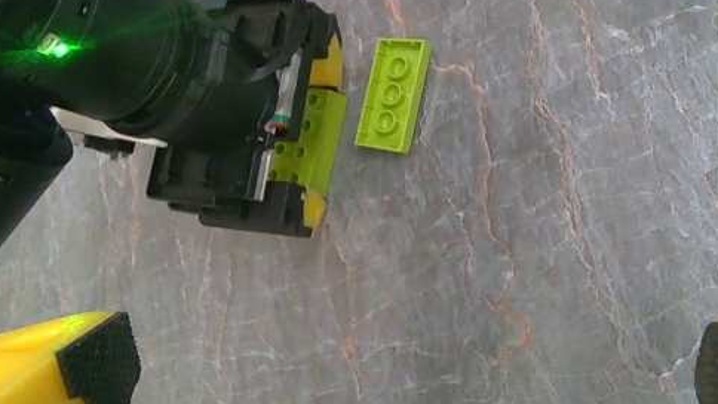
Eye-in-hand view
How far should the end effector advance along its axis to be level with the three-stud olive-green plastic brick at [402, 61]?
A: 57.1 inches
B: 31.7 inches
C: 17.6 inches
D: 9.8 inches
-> D
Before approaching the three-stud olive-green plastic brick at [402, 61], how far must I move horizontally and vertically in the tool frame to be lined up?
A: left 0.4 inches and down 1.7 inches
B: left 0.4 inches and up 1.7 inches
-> A
